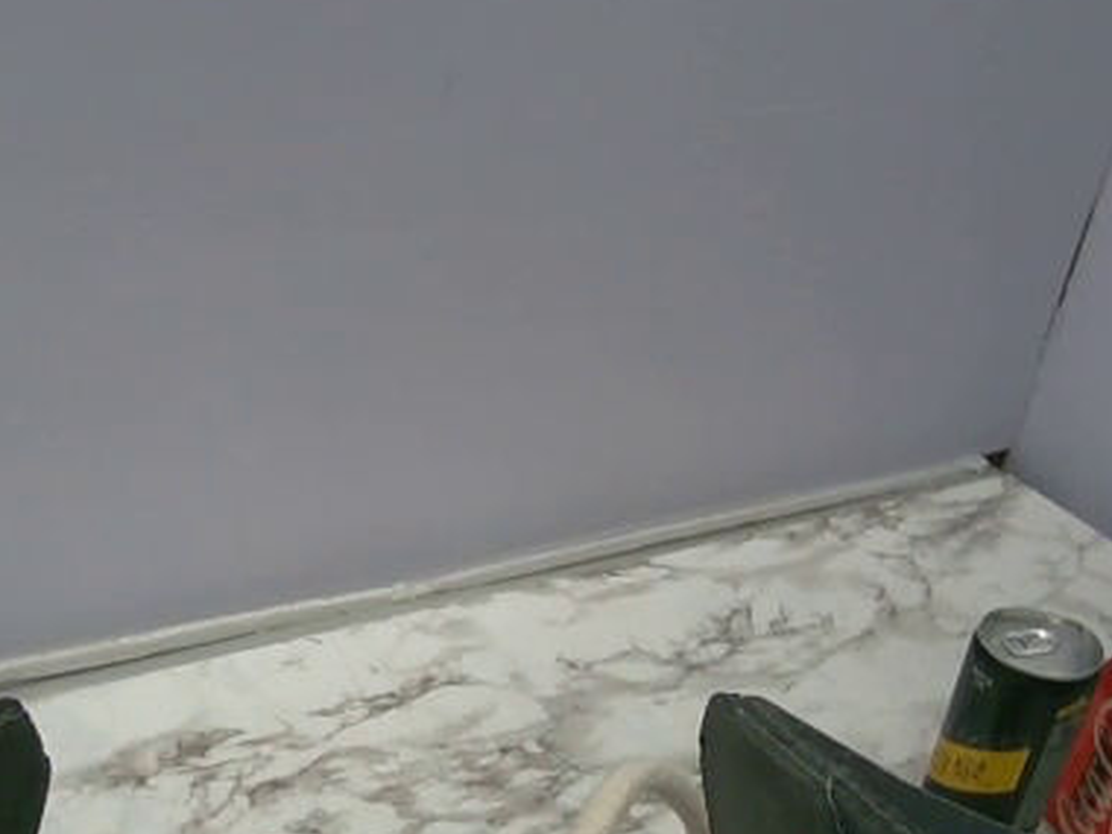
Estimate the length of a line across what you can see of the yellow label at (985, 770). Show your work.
True span ≈ 4.0 cm
Edge pixels: (932, 764), (1019, 774)
Span in the image = √((1019 − 932)² + (774 − 764)²) = 88 px
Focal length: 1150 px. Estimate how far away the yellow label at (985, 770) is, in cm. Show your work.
Depth = focal length × true span ÷ span in the image = 1150 × 4.0 ÷ 88 = 52.3 cm
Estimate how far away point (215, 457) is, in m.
0.70
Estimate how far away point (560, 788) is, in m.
0.65
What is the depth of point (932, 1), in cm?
71.6
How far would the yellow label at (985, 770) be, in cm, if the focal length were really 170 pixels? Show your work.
Depth = focal length × true span ÷ span in the image = 170 × 4.0 ÷ 88 = 7.7 cm
